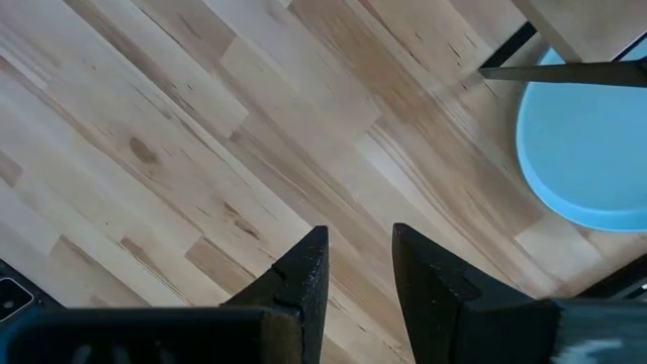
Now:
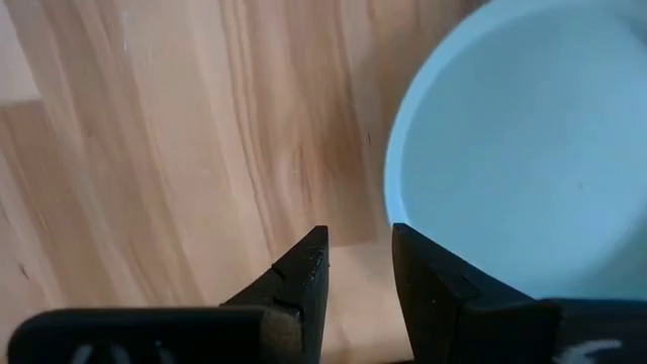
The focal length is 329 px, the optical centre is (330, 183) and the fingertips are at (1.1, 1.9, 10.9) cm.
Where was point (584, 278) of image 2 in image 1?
out of view
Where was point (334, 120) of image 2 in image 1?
[477, 169]
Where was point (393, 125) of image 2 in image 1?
[517, 153]
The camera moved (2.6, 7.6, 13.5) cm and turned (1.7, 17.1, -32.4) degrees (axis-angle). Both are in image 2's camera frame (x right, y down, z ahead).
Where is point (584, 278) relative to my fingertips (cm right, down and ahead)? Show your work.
Same point in image 1: out of view, so can't triangulate
Depth ~ 19.4 cm
Right of the camera ~ 15.2 cm
Down from the camera ~ 5.7 cm
Offset = (right, down, depth) - fingertips = (15.2, 5.7, 19.4) - (1.1, 1.9, 10.9) = (14.1, 3.8, 8.5) cm
Would the fingertips close on that exact spot? no
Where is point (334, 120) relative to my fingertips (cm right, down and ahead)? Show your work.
Same point in image 1: (477, 169)
Lens distortion: small
Without the rotation = (477, 169) rotated by (-1.7, -17.1, 32.4) degrees = (359, 228)
Disparity in y = 228 - 120 = 108 px
Pixels from centre = 228 - 183 = 45 px
Depth = (focal length * move down - pixels from centre * move ahead) / disparity = (329 * 7.6 - 45 * 13.5) / 108 = (2500.4 - 607.5) / 108 = 1892.9 / 108 = 17.5 cm
Right of the camera = (x - centre x) * depth / focal length = (334 - 330) * 17.5 / 329 = 0.2 cm
Down from the camera = (y - centre y) * depth / focal length = (120 - 183) * 17.5 / 329 = -3.4 cm
Offset = (right, down, depth) - fingertips = (0.2, -3.4, 17.5) - (1.1, 1.9, 10.9) = (-0.9, -5.3, 6.6) cm
Would the fingertips close on that exact spot? no
